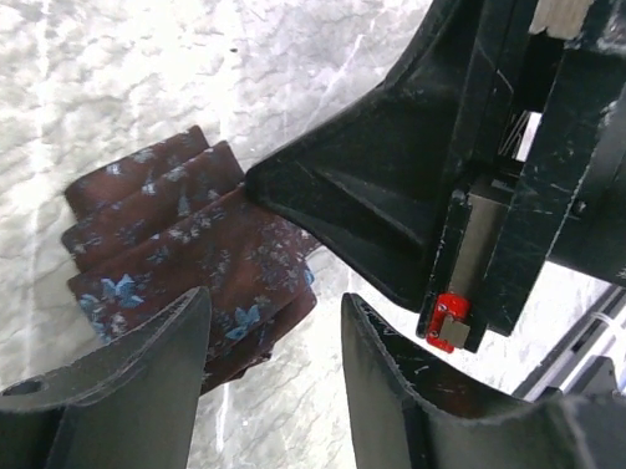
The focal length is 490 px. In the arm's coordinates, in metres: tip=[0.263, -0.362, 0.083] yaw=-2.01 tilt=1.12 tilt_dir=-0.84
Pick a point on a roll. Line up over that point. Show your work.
Roll: at (177, 248)
Spot straight below the gripper: (223, 300)
Gap right in the image ≈ -0.017 m
Gap up in the image ≈ 0.018 m
Image right, in the arm's axes = (cos(yaw), sin(yaw)) = (cos(-2.01), sin(-2.01)) = (-0.425, -0.905)
Image up, in the arm's axes = (-sin(yaw), cos(yaw)) = (0.905, -0.425)
Move = gap right × image right + gap up × image up = -0.017 × (-0.425, -0.905) + 0.018 × (0.905, -0.425) = (0.024, 0.008) m
Goal = tip + move = (0.263, -0.362) + (0.024, 0.008) = (0.287, -0.354) m
Length of the move = √(0.024² + 0.008²) = 0.025 m
Lined up already (within 0.02 m)? 0.025 ≥ 0.02, so no
